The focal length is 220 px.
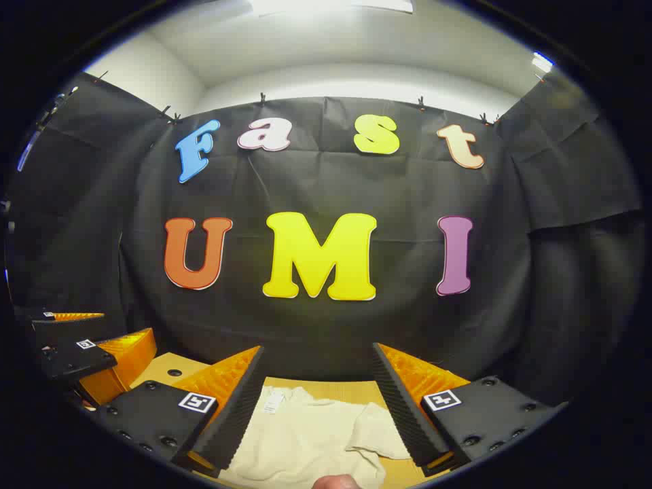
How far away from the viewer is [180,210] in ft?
2.41

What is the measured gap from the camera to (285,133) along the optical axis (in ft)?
2.63

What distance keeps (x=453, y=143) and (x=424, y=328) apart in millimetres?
880

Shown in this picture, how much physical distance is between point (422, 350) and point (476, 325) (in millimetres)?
240

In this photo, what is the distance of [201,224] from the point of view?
2.378ft

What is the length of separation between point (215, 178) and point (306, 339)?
2.479 ft

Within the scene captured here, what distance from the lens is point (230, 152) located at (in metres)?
0.78

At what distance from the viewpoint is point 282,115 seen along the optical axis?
82.4 cm

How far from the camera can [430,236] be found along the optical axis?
2.249 ft

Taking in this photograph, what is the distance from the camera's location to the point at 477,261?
660 mm

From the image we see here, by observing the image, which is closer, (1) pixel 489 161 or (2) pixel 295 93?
(1) pixel 489 161

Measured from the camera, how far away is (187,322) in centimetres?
65.5

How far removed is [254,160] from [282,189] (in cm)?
20.1

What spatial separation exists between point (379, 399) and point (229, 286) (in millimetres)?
629

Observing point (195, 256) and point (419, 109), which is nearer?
point (195, 256)

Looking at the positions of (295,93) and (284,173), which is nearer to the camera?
(284,173)

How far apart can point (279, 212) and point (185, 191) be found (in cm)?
44.3

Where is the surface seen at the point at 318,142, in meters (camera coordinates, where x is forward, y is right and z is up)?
(0.793, -0.028, 0.468)

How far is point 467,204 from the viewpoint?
70.4 cm

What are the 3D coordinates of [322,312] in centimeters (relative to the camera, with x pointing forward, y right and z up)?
(65.2, -0.9, -23.9)

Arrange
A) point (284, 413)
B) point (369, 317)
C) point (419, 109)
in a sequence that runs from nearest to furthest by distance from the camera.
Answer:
point (284, 413)
point (369, 317)
point (419, 109)

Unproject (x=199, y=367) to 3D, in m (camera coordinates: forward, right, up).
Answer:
(0.568, -0.452, -0.497)

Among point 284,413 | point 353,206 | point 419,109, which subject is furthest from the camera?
point 419,109
